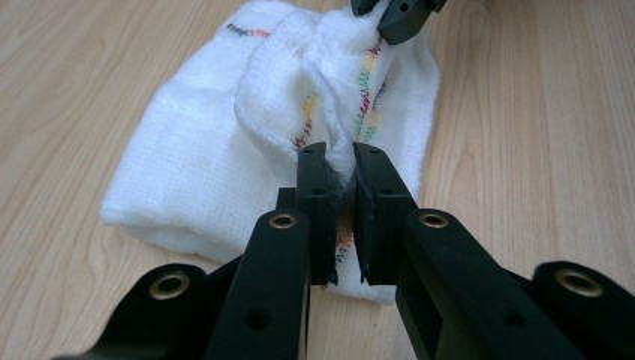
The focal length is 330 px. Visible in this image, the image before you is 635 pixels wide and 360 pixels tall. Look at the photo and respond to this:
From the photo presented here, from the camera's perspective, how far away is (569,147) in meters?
0.157

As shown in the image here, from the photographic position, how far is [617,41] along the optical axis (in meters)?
0.188

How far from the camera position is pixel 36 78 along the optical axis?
0.656ft

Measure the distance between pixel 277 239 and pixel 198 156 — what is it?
0.235 feet

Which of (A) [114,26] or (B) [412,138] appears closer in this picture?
(B) [412,138]

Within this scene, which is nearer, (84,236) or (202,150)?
(202,150)

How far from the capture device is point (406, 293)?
0.078 m

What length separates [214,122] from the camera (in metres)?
0.131

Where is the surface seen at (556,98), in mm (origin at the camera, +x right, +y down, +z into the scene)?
(128, -43, 172)

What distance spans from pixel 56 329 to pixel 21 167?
9.2 cm

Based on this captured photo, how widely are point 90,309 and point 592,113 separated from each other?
0.256m

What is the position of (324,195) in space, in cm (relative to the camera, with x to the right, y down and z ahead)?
(0.2, 0.4, 7.8)

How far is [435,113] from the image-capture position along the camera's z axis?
0.170 m

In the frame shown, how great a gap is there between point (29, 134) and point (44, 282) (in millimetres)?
91

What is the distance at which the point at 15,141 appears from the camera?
17.8 cm

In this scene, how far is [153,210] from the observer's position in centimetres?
11.9

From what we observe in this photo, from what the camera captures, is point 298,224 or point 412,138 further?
point 412,138
